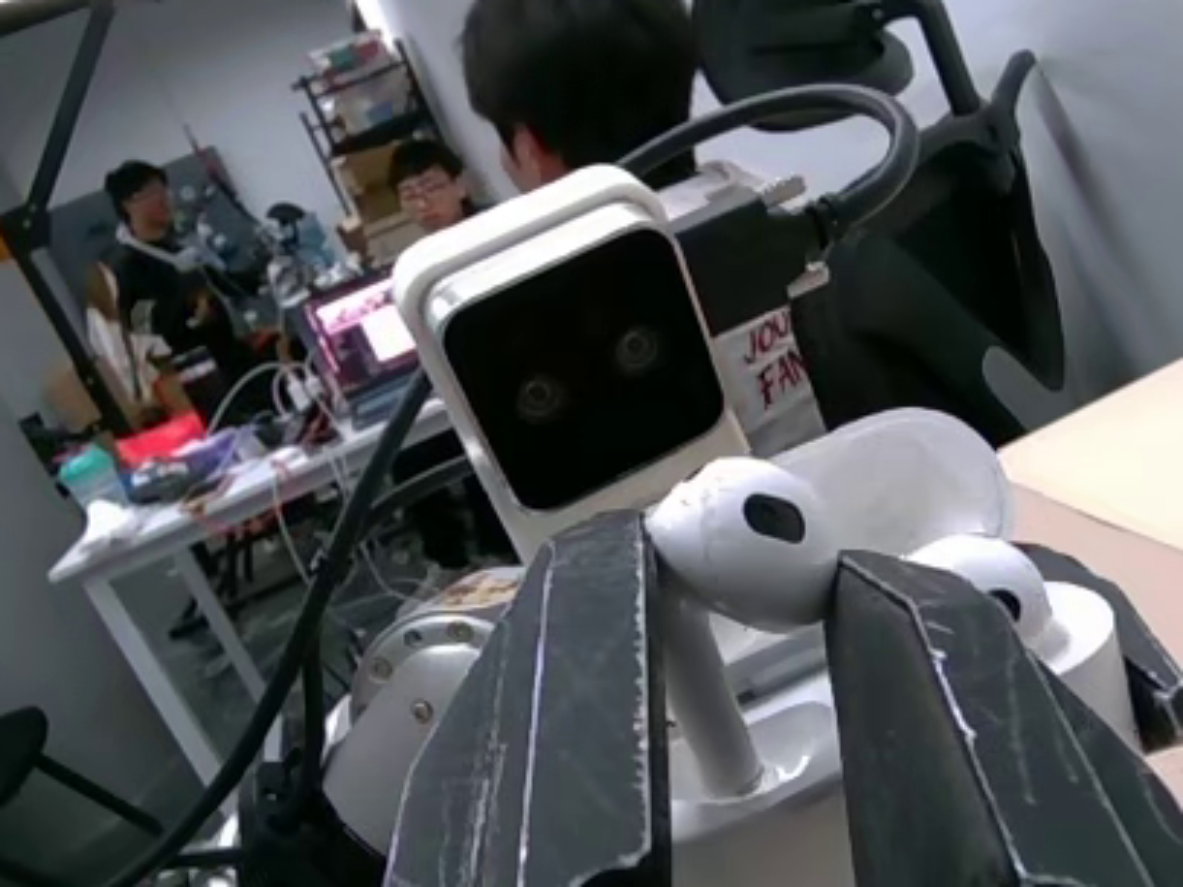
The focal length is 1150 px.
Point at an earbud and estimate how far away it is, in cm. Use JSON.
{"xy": [745, 533], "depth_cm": 9.6}
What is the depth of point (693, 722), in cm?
10.7
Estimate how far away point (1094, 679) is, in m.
0.12
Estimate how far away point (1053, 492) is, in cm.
68.2
